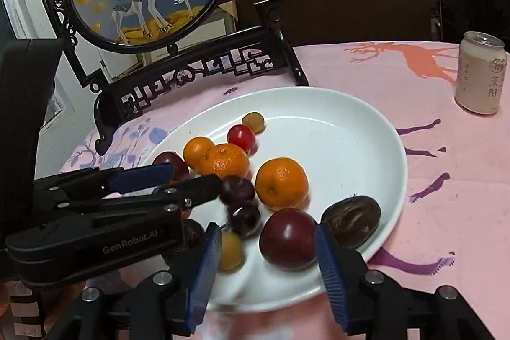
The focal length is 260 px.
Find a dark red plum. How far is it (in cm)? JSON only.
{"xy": [289, 239], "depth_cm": 14.7}
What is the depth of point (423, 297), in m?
0.066
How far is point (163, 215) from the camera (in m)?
0.103
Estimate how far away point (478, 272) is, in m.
0.121
